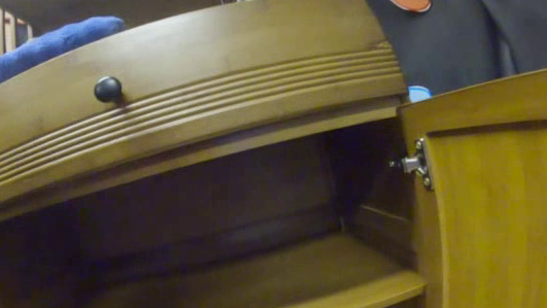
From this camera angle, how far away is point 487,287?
234 mm

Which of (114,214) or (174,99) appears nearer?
(174,99)

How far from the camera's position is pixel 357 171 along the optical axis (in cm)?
54.0

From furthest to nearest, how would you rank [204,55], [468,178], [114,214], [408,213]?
[114,214]
[408,213]
[204,55]
[468,178]

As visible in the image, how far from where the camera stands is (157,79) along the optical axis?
299 mm

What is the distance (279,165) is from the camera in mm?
707

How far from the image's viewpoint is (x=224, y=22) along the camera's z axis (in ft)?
1.037

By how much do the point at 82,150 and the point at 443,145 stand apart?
1.118 feet

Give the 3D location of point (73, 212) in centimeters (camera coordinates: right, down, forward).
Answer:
(-44.8, 13.6, 63.8)

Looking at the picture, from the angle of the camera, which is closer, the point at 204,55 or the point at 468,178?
the point at 468,178

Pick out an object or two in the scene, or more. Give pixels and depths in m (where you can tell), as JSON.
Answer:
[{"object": "bare inner shelves", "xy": [232, 301]}, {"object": "wooden shoe cabinet", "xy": [171, 95], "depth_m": 0.297}, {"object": "black knob", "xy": [108, 89], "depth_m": 0.274}, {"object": "blue cloth", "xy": [52, 48], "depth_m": 0.309}]

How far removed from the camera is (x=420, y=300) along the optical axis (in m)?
0.370

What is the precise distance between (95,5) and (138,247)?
27.05 inches

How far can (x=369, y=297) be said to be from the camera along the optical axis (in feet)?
1.120

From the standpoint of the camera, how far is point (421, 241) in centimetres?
35.5

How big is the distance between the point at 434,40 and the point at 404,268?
0.787m

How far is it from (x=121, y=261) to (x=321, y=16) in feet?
2.182

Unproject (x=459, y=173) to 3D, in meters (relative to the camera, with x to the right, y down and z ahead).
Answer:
(0.170, 0.011, 0.269)
